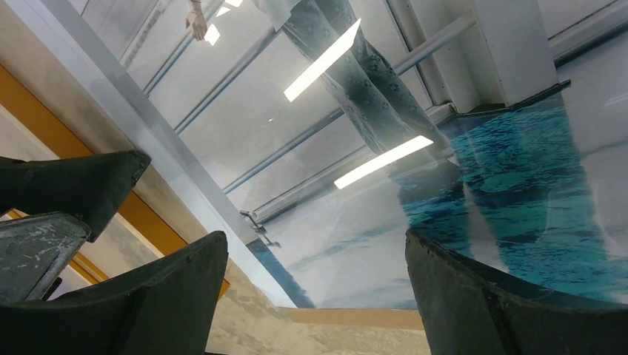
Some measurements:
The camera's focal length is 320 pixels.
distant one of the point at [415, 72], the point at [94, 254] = The point at [94, 254].
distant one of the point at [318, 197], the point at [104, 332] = The point at [318, 197].
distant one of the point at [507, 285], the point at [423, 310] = The point at [423, 310].
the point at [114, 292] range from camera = 74 millimeters.
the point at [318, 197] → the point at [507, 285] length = 96 millimeters.
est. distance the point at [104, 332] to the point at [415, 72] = 107 millimeters.
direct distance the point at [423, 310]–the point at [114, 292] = 104 millimeters.
